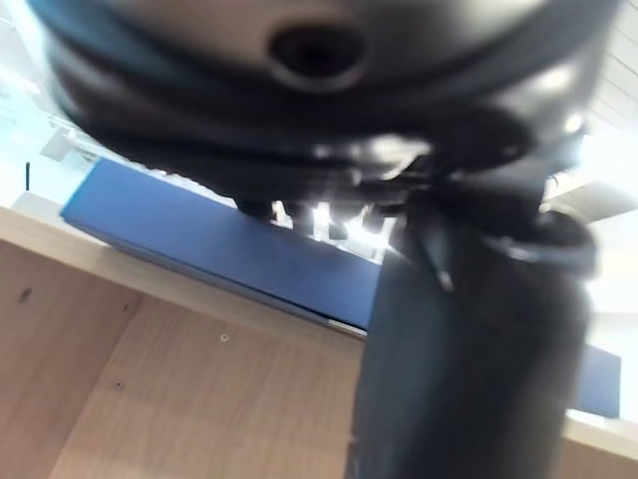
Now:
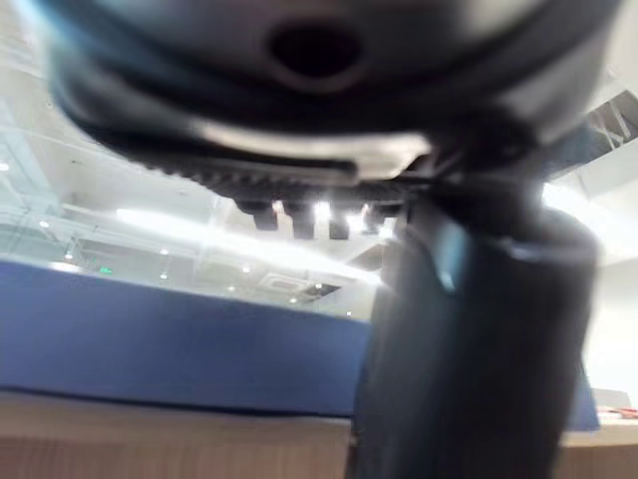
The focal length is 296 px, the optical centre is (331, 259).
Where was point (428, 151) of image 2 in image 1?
on the gripper
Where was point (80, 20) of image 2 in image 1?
on the gripper
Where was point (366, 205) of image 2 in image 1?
on the gripper
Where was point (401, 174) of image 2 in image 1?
on the gripper
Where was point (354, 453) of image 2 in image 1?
on the gripper
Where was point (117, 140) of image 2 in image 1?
on the gripper
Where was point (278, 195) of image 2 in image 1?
on the gripper
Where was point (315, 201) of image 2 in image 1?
on the gripper
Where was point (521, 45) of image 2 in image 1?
on the gripper
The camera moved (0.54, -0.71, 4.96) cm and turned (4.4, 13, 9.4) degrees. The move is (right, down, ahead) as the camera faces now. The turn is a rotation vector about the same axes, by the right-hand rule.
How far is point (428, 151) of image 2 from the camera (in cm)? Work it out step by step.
Match in image 1: it moves with the camera, so can't triangulate
Depth ≈ 5.0 cm
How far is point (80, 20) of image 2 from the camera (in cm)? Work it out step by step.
Match in image 1: it moves with the camera, so can't triangulate
Depth ≈ 3.7 cm
